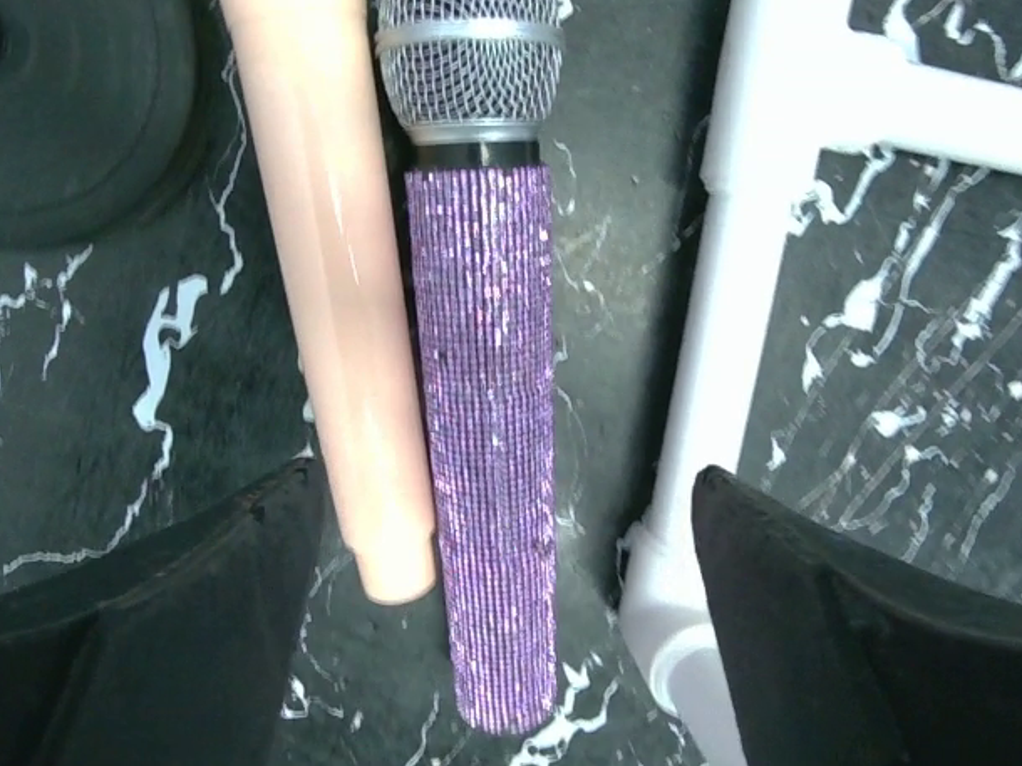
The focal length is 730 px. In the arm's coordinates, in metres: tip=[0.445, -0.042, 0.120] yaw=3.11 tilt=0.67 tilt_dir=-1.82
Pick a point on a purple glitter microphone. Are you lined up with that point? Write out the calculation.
Purple glitter microphone: pixel (490, 419)
Where the gripper would land, going straight down: (469, 406)
Error right in the picture ≈ 0.006 m
Error up in the picture ≈ -0.005 m
Picture right, in the arm's axes = (cos(yaw), sin(yaw)) = (cos(3.11), sin(3.11)) = (-1.000, 0.032)
Picture up, in the arm's axes = (-sin(yaw), cos(yaw)) = (-0.032, -1.000)
Move = error right × picture right + error up × picture up = 0.006 × (-1.000, 0.032) + (-0.005) × (-0.032, -1.000) = (-0.006, 0.005) m
Target = tip + move = (0.445, -0.042) + (-0.006, 0.005) = (0.439, -0.037) m
Length of the move = √((-0.006)² + 0.005²) = 0.008 m
Lined up (within 0.02 m)? 0.008 < 0.02, so yes
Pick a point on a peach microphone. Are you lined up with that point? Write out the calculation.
Peach microphone: pixel (330, 285)
Where the gripper would land, going straight down: (469, 406)
Error right in the picture ≈ -0.037 m
Error up in the picture ≈ 0.035 m
Picture right, in the arm's axes = (cos(yaw), sin(yaw)) = (cos(3.11), sin(3.11)) = (-1.000, 0.032)
Picture up, in the arm's axes = (-sin(yaw), cos(yaw)) = (-0.032, -1.000)
Move = error right × picture right + error up × picture up = -0.037 × (-1.000, 0.032) + 0.035 × (-0.032, -1.000) = (0.036, -0.036) m
Target = tip + move = (0.445, -0.042) + (0.036, -0.036) = (0.481, -0.078) m
Length of the move = √(0.036² + (-0.036)²) = 0.051 m
Lined up (within 0.02 m)? 0.051 ≥ 0.02, so no
